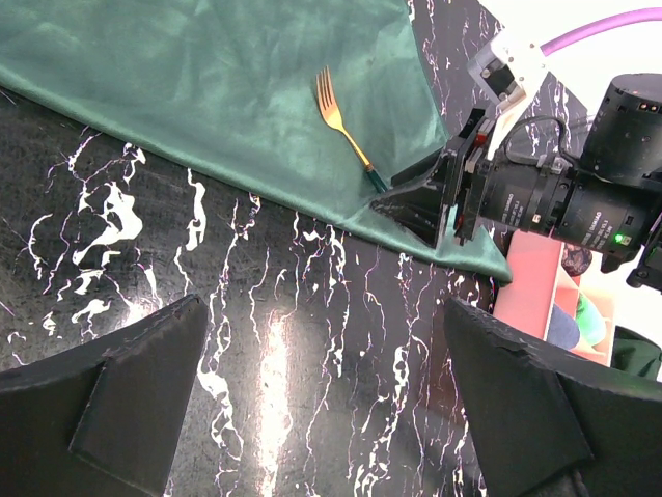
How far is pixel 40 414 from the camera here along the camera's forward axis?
0.202ft

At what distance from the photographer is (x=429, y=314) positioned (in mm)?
483

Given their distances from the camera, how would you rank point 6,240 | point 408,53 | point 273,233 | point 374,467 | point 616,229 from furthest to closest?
point 408,53, point 374,467, point 273,233, point 616,229, point 6,240

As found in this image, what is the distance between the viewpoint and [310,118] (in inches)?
14.95

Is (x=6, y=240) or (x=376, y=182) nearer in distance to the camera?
(x=6, y=240)

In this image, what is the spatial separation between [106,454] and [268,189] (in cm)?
28.0

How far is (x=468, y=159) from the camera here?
29.0 cm

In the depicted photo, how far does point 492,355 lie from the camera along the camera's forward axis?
0.349ft

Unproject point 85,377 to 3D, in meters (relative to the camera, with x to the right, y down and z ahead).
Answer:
(-0.045, 0.023, 0.073)

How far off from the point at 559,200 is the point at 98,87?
1.076 feet

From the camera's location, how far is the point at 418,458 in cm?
45.9

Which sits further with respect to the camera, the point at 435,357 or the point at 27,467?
the point at 435,357

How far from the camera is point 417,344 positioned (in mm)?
466

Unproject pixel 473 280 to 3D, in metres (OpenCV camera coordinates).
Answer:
(0.194, 0.044, 0.547)

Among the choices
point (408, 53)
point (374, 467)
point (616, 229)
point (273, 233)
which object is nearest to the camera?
point (616, 229)

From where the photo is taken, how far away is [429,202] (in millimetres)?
348

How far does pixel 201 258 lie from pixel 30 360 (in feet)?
0.402

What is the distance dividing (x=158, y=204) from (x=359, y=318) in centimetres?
22.0

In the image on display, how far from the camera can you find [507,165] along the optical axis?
0.306 metres

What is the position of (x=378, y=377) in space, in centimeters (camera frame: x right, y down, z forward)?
(5.0, 13.6, 42.4)

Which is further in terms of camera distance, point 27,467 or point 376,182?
point 376,182

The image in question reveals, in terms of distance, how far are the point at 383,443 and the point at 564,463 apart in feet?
1.271
